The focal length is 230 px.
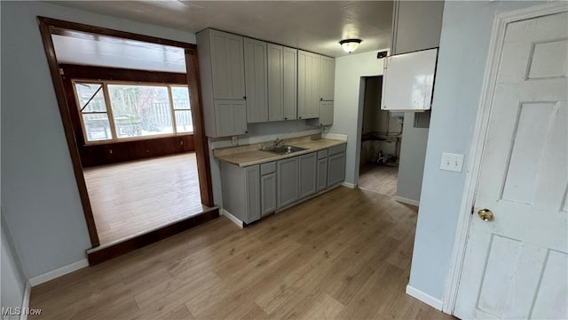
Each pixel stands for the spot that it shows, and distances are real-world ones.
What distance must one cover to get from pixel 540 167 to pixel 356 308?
59.6 inches

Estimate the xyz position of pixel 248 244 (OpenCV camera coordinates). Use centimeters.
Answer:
(-42, 99, 265)

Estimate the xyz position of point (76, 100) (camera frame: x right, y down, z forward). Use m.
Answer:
(-5.04, -1.46, 5.55)

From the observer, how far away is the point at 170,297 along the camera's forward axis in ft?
6.39

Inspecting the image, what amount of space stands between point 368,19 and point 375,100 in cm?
426

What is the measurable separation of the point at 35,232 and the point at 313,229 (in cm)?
279

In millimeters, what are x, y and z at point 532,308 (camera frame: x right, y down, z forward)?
(1506, 897, 1384)

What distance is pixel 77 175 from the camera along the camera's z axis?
2223 mm

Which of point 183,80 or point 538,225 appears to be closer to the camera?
point 538,225

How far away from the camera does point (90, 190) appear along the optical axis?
13.9ft

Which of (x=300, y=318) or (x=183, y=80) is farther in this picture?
(x=183, y=80)

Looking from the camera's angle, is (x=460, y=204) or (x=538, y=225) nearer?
(x=538, y=225)

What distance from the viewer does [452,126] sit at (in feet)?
5.05

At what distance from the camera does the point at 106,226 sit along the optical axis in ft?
9.54

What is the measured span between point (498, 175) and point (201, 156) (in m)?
3.02

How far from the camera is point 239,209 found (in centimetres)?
303

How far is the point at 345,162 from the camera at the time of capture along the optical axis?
14.6 feet

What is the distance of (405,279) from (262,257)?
1389 millimetres

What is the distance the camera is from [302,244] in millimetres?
2645

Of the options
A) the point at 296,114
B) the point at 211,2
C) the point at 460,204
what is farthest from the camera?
the point at 296,114

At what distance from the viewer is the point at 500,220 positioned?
1.42 metres

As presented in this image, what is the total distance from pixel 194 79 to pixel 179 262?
2.16 m

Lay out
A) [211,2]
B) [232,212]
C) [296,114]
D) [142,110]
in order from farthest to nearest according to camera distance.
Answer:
[142,110] > [296,114] > [232,212] > [211,2]
